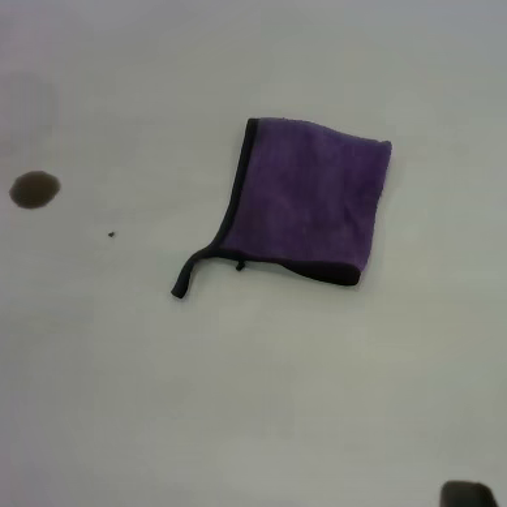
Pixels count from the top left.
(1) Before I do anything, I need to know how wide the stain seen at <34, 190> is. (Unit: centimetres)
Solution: 3.4 centimetres
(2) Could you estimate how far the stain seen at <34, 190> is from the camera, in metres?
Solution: 0.587 metres
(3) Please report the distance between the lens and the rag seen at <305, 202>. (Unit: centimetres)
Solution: 57.2 centimetres
